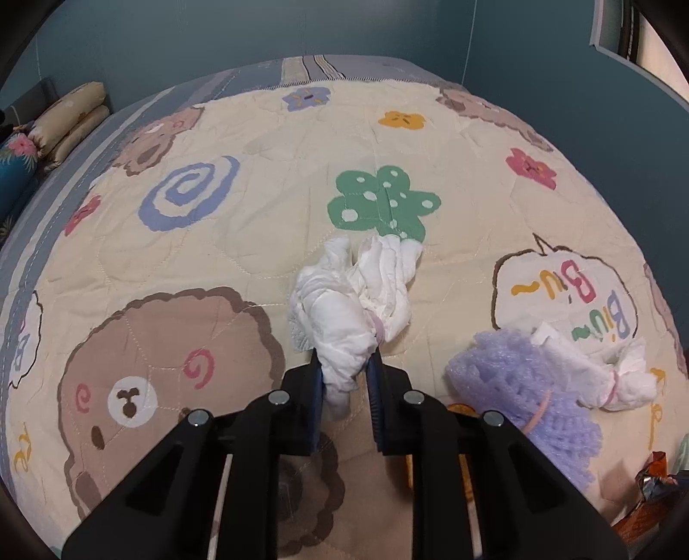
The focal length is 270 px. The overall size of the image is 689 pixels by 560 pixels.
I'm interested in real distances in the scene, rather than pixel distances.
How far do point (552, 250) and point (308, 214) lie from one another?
0.222m

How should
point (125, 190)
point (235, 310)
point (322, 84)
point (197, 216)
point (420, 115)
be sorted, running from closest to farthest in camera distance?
point (235, 310) < point (197, 216) < point (125, 190) < point (420, 115) < point (322, 84)

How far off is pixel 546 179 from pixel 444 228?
0.199 m

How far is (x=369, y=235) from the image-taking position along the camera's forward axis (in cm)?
19.0

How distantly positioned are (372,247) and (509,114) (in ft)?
1.571

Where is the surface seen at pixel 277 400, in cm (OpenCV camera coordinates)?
(-2.2, 3.9, 7.7)

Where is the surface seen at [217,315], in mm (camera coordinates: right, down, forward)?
(-83, 23, 155)

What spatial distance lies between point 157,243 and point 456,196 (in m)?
0.270

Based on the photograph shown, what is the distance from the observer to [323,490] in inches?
4.03

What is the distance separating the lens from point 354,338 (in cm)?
10.6

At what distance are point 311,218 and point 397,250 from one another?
0.075m

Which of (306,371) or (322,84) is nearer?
(306,371)

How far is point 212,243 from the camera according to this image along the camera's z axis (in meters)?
0.186

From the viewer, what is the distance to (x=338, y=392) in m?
0.102

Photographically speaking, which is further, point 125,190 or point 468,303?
point 125,190

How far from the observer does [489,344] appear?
108 mm

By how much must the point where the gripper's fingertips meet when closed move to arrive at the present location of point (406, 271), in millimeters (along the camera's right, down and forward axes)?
(38, -40, 30)

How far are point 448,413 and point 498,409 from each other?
0.061 metres

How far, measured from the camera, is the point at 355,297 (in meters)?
0.126

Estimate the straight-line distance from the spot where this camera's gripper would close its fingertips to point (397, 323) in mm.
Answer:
30

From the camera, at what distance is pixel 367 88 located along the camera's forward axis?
34.5cm

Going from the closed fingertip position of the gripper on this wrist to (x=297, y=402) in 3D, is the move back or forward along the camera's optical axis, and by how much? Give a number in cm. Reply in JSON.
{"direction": "back", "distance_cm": 4.9}

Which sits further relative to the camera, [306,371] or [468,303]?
[468,303]

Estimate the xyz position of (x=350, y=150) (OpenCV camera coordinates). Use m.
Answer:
(0.005, -0.133, 0.249)

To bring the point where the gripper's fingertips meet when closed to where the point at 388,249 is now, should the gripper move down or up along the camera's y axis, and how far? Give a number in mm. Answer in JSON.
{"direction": "up", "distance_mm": 52}

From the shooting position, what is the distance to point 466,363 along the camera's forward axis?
0.112m

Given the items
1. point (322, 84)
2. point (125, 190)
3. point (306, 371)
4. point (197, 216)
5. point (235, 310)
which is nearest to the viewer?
point (306, 371)
